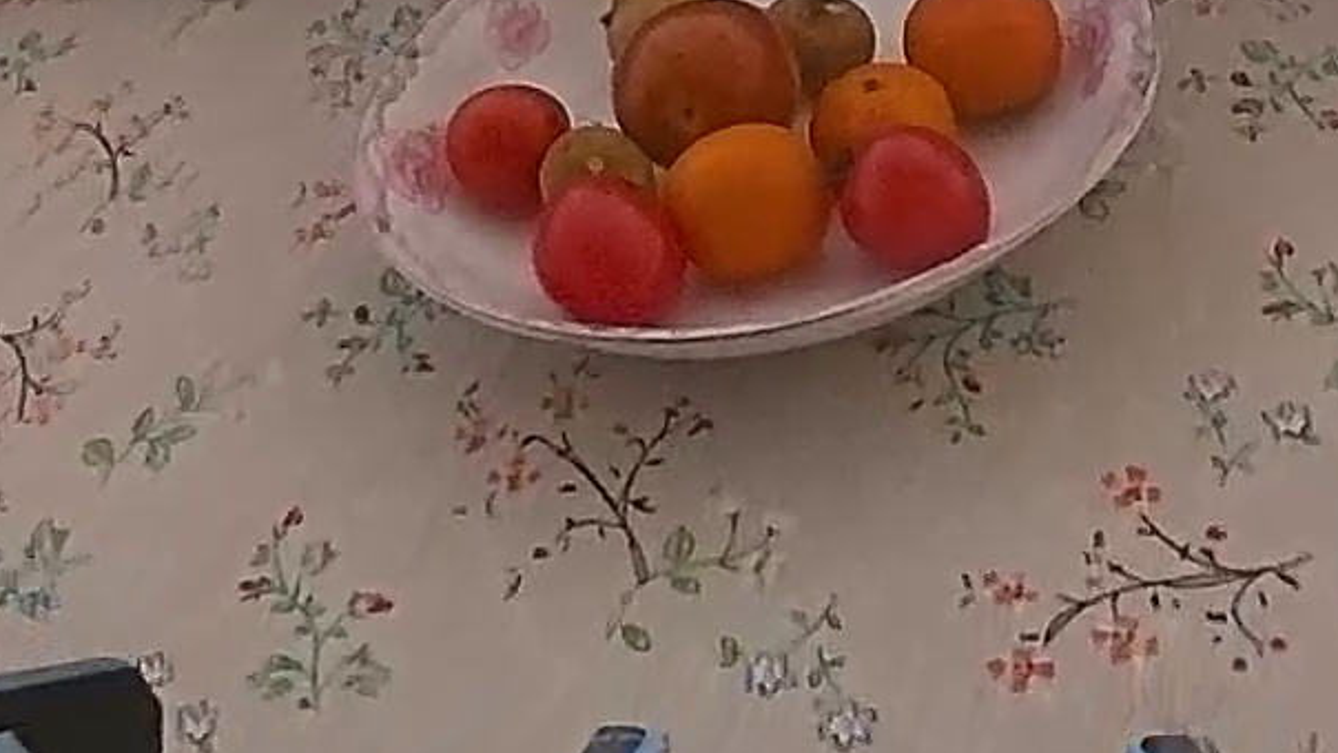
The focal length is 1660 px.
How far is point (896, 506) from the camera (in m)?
0.309
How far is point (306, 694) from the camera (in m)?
0.291
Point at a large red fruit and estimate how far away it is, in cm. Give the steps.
Pixel: (608, 255)
Edges: (610, 178), (610, 326)
Size in pixels = 326 − 178 = 148 px
Actual size ≈ 3.0 cm
Depth = focal length × actual size / size in pixels = 1660 × 3.0 / 148 = 33.6 cm
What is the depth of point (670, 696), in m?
0.284
